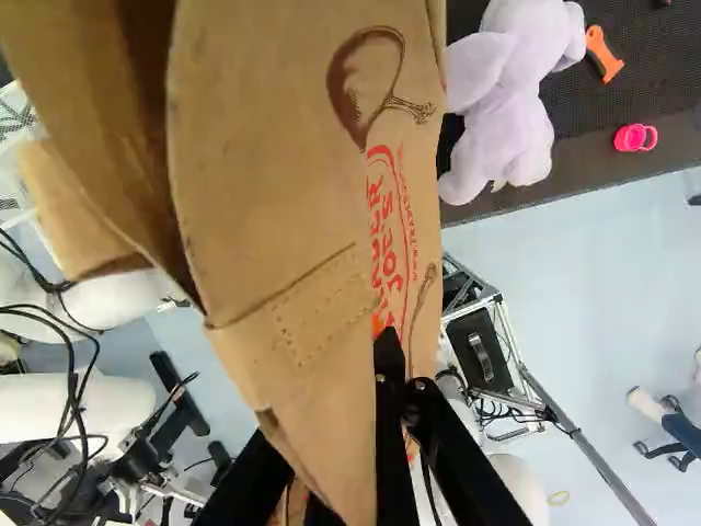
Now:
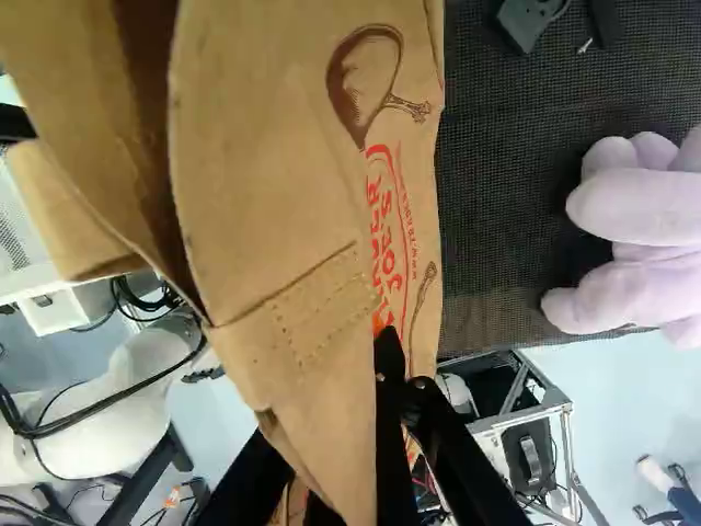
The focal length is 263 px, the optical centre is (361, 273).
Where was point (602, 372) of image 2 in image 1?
[573, 302]
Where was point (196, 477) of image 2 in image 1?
[213, 441]
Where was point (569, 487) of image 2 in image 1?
[520, 378]
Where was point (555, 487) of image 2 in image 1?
[512, 384]
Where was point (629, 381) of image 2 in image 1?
[601, 310]
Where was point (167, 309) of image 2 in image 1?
hidden
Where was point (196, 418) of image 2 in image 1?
[207, 383]
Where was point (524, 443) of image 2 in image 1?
[472, 340]
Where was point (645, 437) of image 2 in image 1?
[630, 367]
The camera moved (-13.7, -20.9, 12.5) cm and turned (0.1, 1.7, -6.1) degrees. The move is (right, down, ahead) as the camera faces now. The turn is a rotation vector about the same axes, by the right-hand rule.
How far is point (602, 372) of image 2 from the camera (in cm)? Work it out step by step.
Match in image 1: (573, 302)
Lens distortion: small
With the camera's turn undone = (573, 302) rotated by (-0.1, -1.7, 6.1) degrees = (556, 323)
Parallax in y = 323 − 372 = -49 px
Pixels from centre = 323 − 273 = 50 px
Depth = (focal length × move down − pixels from centre × move ahead) ÷ parallax = (263 × (-20.9) − 50 × 12.5) ÷ (-49) = (-5496.7 − 625) ÷ (-49) = -6121.7 ÷ (-49) = 124.9 cm
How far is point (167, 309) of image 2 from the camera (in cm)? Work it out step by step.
Match in image 1: hidden, so can't triangulate
Estimated depth ≈ 60.3 cm
